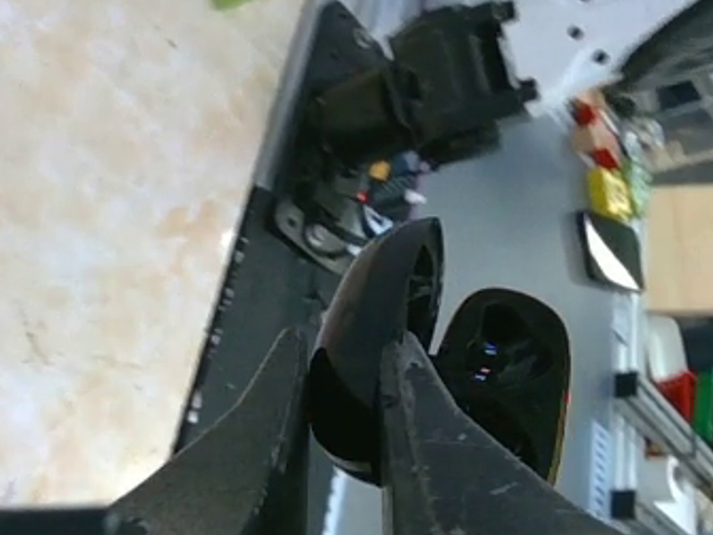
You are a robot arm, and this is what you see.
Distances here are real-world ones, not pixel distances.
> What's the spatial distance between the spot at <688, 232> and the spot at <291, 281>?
2448 mm.
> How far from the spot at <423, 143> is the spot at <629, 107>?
639 mm.
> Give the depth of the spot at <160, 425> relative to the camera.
461 mm.
